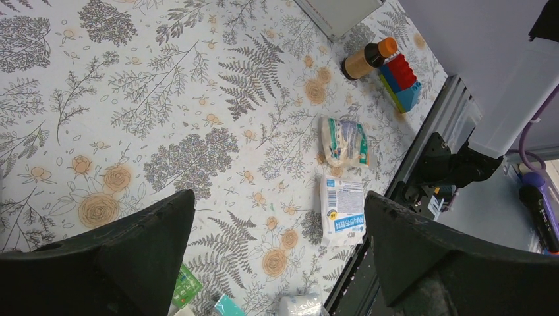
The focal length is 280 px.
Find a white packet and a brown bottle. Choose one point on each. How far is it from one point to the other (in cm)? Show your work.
White packet: at (342, 201), depth: about 46.5 cm
Brown bottle: at (360, 64), depth: about 50.2 cm
Difference across the image: about 24.1 cm
Depth difference = 50.2 - 46.5 = 3.7 cm
Straight-line distance = sqrt(difference across the image^2 + depth difference^2) = sqrt(24.1^2 + 3.7^2) = 24.4 cm
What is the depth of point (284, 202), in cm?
43.7
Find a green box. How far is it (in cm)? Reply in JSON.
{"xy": [189, 286], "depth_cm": 33.8}
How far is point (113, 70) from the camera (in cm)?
34.6
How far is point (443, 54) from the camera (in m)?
0.711
